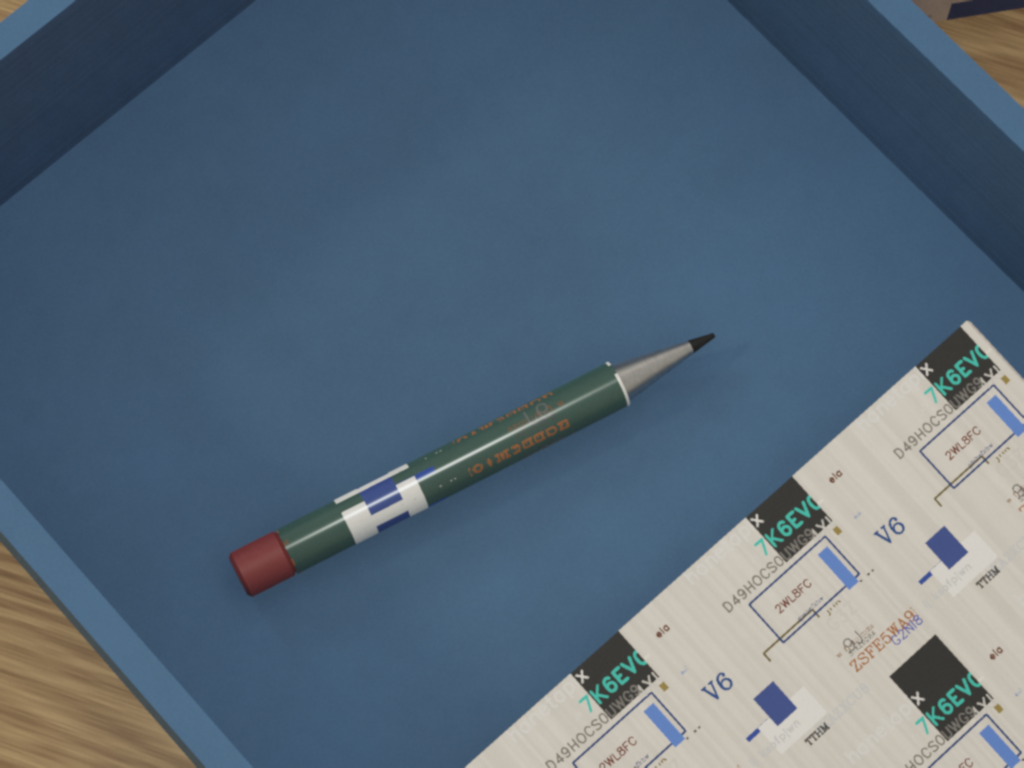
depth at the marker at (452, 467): 745 mm
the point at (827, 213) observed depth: 779 mm
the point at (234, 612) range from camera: 748 mm
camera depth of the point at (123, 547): 754 mm
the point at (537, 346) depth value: 769 mm
